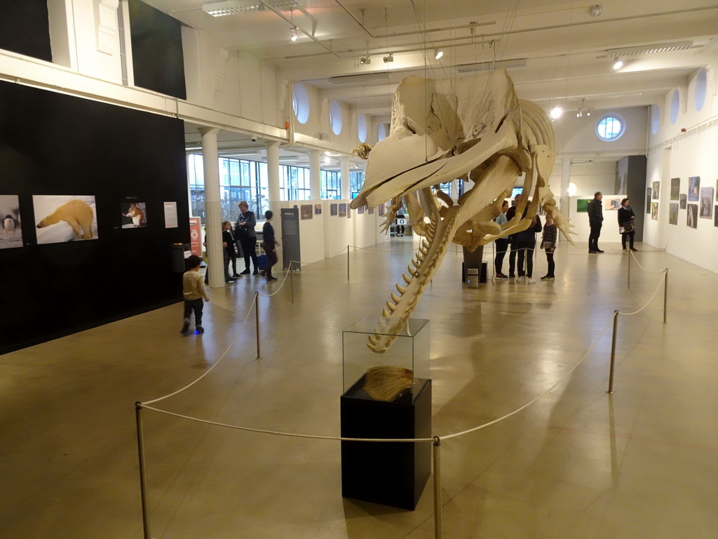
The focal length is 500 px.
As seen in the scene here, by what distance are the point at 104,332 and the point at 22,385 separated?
2.32 m

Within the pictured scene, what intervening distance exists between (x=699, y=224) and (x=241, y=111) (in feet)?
41.5

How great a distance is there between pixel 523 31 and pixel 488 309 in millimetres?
6419

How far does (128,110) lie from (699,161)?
14.3m

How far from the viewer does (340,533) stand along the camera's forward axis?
3.07 m

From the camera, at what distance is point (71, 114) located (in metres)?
7.56

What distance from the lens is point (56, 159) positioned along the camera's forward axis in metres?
7.41

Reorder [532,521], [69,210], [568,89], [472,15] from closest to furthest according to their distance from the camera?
[532,521]
[69,210]
[472,15]
[568,89]

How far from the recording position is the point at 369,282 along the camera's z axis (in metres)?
11.8

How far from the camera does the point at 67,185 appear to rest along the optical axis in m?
7.61

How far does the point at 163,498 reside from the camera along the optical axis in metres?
3.47

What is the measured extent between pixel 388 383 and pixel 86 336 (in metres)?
6.07

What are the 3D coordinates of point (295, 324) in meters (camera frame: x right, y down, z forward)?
(-1.02, 0.89, 8.03)

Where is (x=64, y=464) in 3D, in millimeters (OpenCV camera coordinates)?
(-2320, 1536, 3926)

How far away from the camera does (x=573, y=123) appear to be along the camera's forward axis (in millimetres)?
21516

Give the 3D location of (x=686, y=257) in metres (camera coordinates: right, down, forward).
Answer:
(9.82, -0.37, 14.95)

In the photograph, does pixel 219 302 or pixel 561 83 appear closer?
pixel 219 302

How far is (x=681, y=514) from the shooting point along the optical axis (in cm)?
316

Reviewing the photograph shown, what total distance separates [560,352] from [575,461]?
111 inches

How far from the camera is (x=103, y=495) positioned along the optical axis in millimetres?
3514

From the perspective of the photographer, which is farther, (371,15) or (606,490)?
(371,15)

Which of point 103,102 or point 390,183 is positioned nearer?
point 390,183

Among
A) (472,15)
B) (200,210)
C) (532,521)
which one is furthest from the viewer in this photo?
(200,210)
